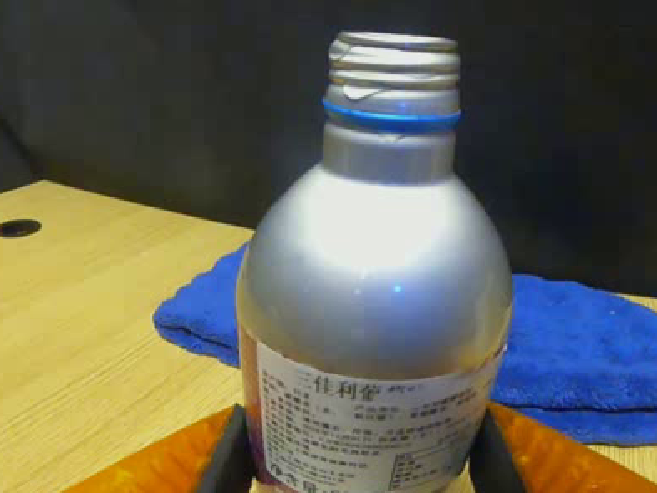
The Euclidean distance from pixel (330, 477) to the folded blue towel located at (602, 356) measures 9.2 in.
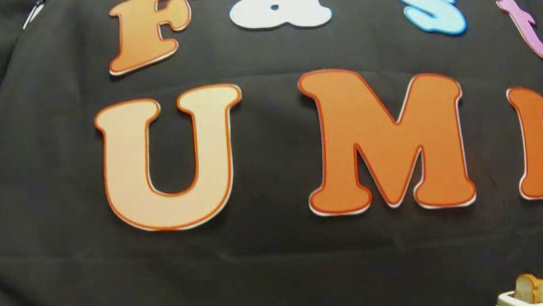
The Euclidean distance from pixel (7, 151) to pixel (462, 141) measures 40.6 in.
